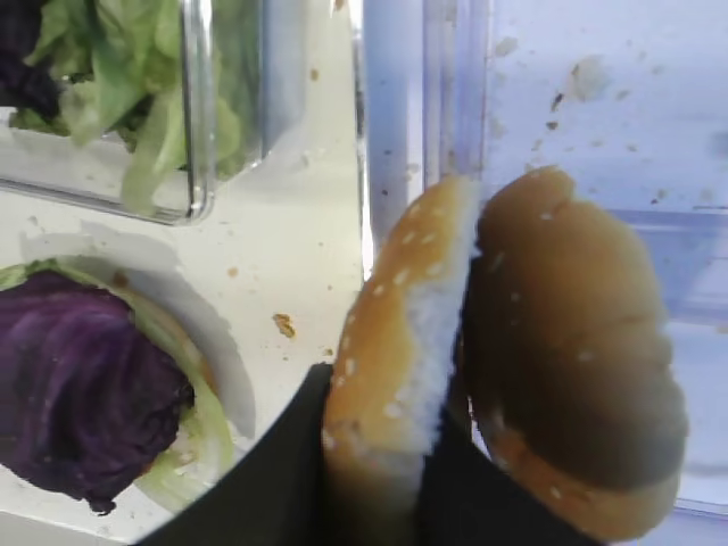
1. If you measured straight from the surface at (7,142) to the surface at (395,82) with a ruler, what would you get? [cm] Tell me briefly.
The straight-line distance between the surface at (7,142) and the surface at (395,82) is 15.7 centimeters.
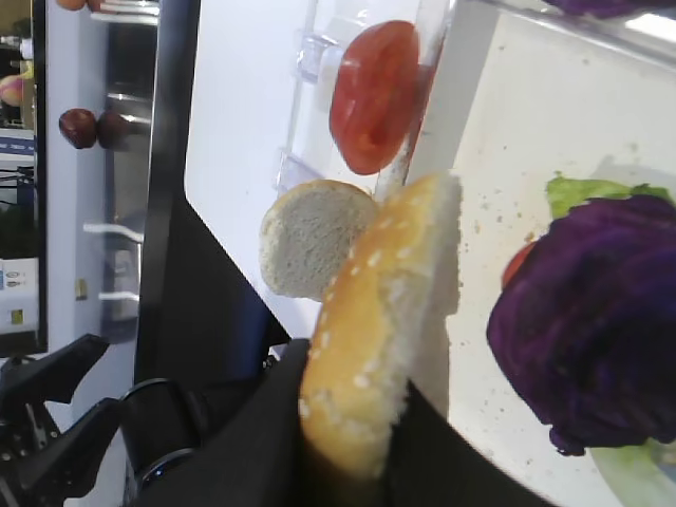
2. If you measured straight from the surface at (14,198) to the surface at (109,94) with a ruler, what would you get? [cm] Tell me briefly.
The straight-line distance between the surface at (14,198) and the surface at (109,94) is 92.6 centimeters.
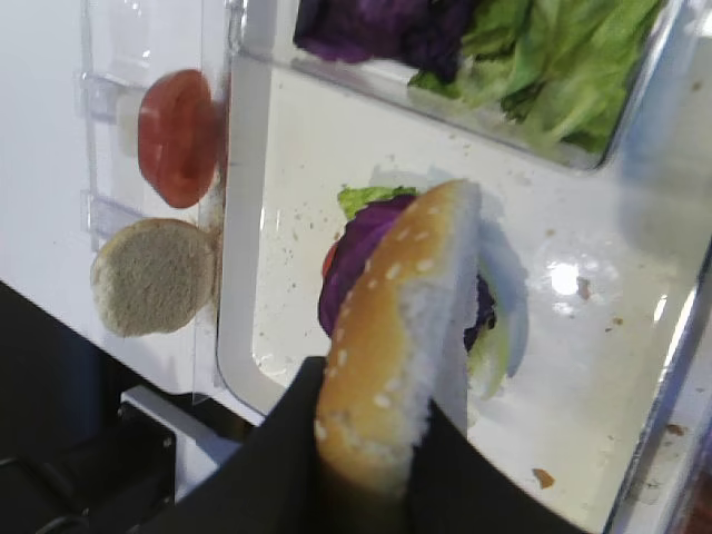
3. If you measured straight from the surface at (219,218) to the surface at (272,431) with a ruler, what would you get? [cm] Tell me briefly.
The straight-line distance between the surface at (219,218) and the surface at (272,431) is 27.6 centimeters.
